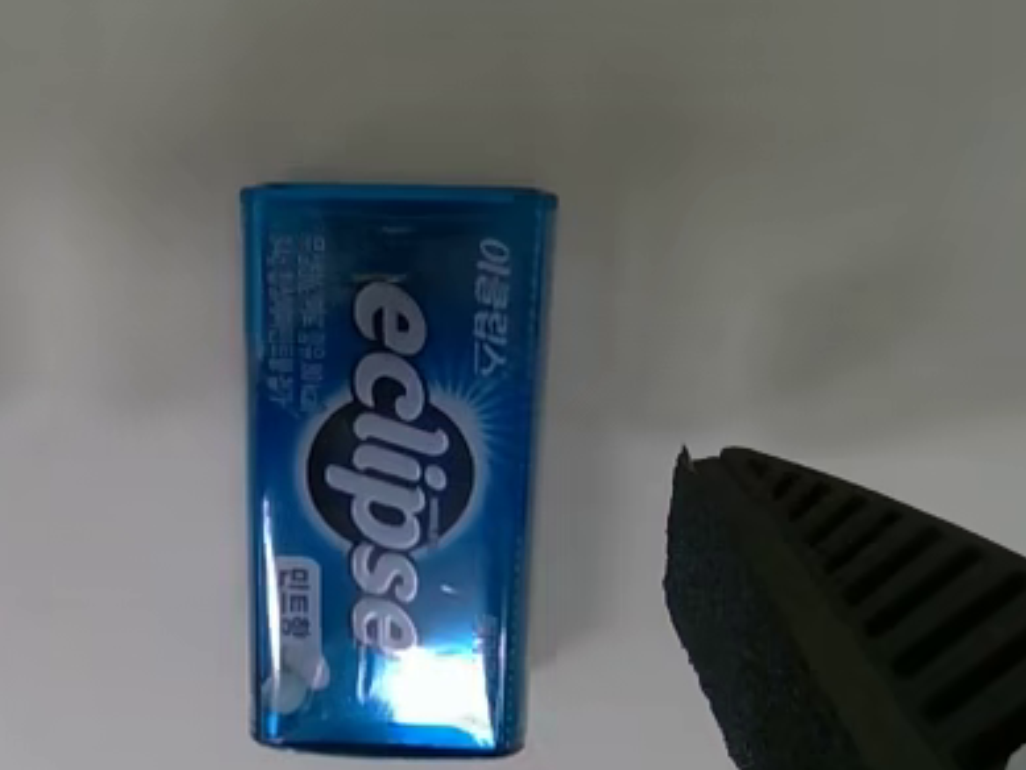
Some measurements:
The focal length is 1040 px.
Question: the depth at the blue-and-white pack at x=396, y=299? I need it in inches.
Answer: approximately 5.1 inches

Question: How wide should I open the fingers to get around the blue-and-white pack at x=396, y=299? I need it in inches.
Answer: approximately 1.4 inches

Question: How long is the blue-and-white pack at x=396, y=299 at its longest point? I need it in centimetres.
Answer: approximately 7.5 centimetres

